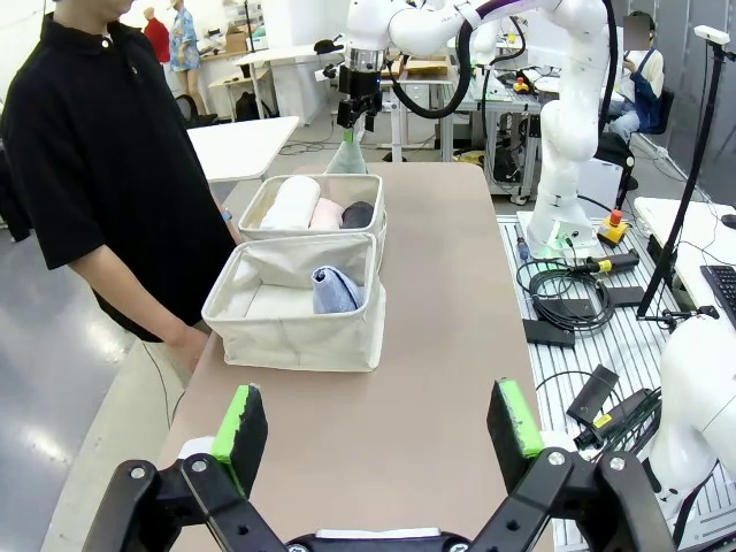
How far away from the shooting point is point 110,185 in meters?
0.612

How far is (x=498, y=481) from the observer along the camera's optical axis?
0.520m

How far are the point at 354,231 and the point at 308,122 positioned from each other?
13.259 ft

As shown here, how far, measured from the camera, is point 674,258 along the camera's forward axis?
2.728ft

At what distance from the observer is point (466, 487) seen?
1.707 ft

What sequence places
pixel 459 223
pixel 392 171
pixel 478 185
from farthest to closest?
pixel 392 171 > pixel 478 185 > pixel 459 223

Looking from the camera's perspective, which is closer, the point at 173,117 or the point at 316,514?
the point at 316,514

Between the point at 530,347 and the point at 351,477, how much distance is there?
0.519 m

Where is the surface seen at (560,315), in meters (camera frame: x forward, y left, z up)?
(0.906, -0.456, -0.082)

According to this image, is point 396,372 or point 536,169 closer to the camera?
point 396,372

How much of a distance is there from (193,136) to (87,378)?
53.18 inches

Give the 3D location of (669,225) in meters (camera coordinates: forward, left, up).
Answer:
(1.060, -0.953, 0.173)

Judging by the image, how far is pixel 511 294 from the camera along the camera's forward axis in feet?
2.611

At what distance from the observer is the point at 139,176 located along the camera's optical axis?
2.172 feet

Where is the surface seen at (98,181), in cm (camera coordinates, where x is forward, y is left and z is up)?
(58.6, 45.2, 16.8)

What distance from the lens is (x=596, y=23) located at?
640 mm

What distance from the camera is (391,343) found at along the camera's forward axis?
2.395 feet

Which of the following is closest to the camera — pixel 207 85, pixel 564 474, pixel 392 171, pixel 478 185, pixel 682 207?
pixel 564 474

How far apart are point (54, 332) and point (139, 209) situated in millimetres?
2115

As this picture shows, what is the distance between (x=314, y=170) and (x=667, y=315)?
1.078 m

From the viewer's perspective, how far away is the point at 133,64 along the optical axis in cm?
59.5

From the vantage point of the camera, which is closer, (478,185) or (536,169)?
(478,185)

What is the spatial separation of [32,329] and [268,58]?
9.772ft
